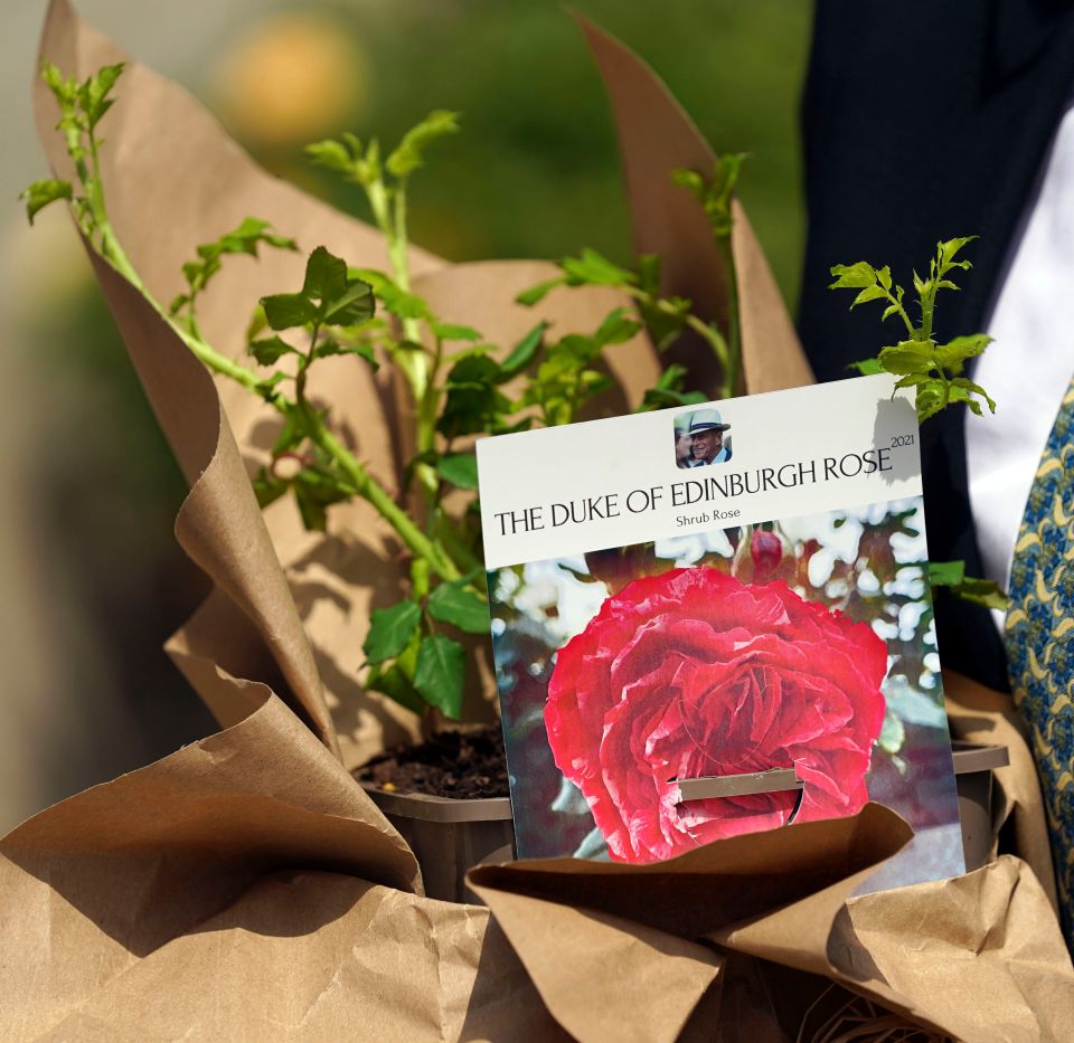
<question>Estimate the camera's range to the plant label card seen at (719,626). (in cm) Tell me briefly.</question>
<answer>Close to 51.9 centimetres.</answer>
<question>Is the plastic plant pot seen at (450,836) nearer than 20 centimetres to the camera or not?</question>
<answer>no</answer>
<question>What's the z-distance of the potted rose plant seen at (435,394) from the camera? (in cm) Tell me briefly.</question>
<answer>Looks like 65.8 centimetres.</answer>
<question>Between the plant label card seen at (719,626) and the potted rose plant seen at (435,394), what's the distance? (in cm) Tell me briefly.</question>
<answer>About 18.1 centimetres, straight-line.</answer>
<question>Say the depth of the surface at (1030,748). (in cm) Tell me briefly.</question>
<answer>Approximately 57.4 centimetres.</answer>
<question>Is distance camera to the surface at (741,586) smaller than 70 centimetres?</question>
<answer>yes</answer>
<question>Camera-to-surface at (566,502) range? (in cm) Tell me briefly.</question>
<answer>The surface at (566,502) sits about 52.5 centimetres away.</answer>
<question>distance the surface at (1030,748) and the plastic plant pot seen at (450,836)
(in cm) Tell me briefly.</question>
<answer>Roughly 18.5 centimetres in a straight line.</answer>
